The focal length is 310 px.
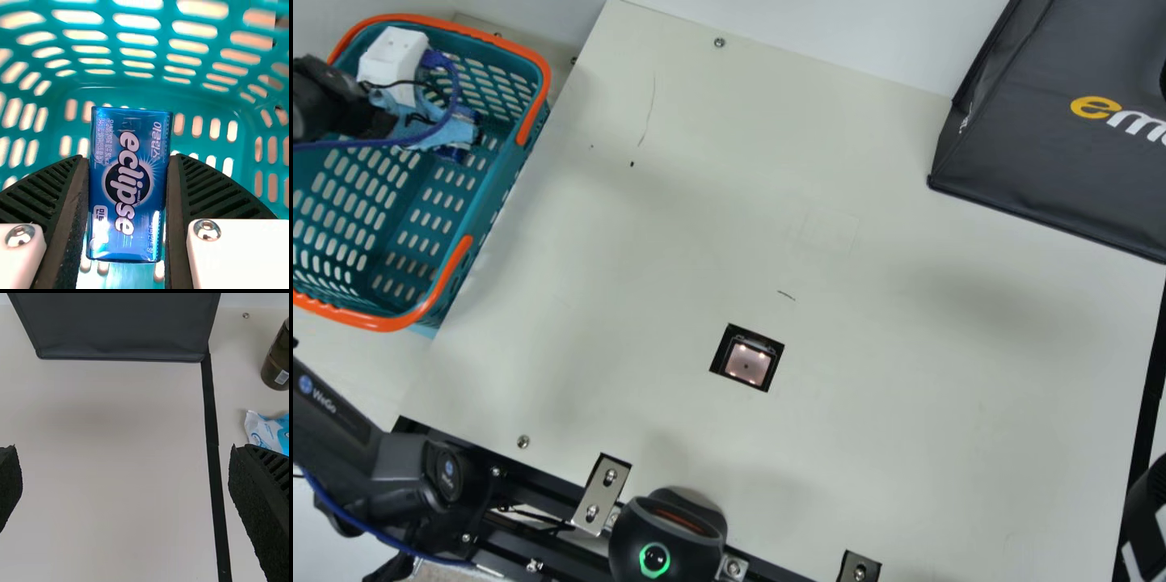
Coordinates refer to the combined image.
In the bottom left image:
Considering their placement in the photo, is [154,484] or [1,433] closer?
[154,484]

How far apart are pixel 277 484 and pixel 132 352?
47.9 centimetres

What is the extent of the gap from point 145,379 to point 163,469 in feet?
0.550

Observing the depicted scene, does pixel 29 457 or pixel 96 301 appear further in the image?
pixel 29 457

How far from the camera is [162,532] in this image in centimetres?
42.2

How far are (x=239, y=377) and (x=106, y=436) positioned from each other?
25.6 centimetres

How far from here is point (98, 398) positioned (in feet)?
1.677

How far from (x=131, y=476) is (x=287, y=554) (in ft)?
1.279

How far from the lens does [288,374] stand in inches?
18.98

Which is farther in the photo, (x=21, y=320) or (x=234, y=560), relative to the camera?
(x=21, y=320)

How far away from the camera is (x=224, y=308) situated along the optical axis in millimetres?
611

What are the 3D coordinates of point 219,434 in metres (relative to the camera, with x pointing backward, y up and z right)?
(-0.488, 0.005, 0.119)

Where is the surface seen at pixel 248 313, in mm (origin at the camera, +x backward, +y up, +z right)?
(-605, 250, 209)

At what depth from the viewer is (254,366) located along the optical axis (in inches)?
21.58

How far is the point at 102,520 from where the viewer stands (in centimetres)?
42.8

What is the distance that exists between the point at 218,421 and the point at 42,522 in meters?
0.307

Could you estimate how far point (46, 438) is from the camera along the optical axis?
47.9cm

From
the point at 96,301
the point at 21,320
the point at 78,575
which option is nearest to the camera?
the point at 78,575

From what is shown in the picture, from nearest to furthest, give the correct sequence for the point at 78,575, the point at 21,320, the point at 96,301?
1. the point at 78,575
2. the point at 96,301
3. the point at 21,320

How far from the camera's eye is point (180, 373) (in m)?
0.536

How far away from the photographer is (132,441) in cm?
47.9

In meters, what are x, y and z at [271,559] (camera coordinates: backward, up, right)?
(-0.079, -0.032, 0.033)

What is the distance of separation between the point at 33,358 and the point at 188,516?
0.382 m
